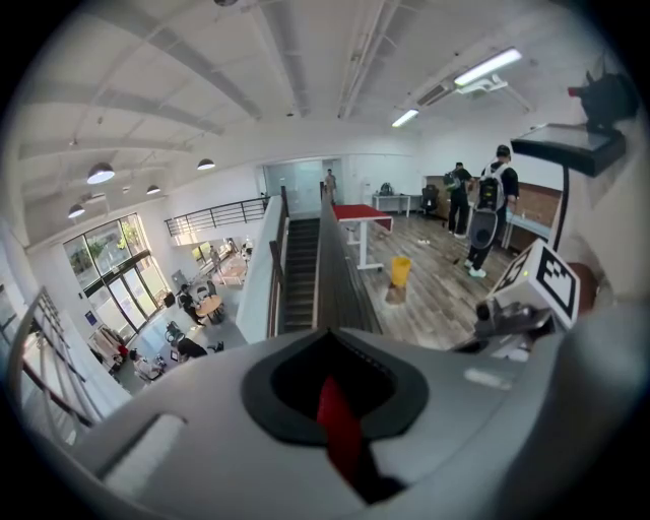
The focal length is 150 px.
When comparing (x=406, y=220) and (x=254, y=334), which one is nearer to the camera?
(x=254, y=334)

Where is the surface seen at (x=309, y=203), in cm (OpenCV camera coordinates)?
(-63.0, -200.7, 565.6)

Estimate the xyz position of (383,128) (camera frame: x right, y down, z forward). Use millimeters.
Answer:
(1804, -3998, 3793)

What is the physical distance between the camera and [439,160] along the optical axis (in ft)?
10.86

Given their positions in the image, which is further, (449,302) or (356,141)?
(356,141)

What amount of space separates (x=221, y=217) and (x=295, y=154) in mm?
3175

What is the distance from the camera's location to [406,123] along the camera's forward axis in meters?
3.63

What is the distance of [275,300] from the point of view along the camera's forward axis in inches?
119.17

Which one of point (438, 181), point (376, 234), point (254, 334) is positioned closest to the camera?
point (254, 334)

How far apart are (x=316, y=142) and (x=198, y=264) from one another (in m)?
7.60

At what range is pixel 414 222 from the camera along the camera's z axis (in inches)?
141.48

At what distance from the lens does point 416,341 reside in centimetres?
88.6

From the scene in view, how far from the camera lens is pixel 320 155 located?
4132 millimetres

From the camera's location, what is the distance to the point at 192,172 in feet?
12.62

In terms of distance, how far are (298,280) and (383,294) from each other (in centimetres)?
261.4

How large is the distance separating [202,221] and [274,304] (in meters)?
4.32

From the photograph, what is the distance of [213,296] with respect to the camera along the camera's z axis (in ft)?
13.25
